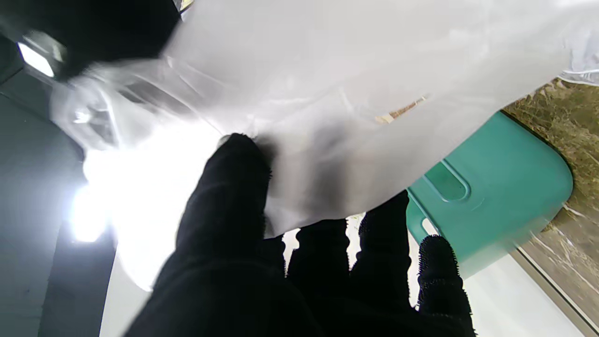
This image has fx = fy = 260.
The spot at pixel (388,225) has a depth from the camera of 117 mm.
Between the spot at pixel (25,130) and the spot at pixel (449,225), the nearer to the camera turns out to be the spot at pixel (449,225).
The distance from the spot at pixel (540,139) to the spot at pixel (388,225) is 262 mm.
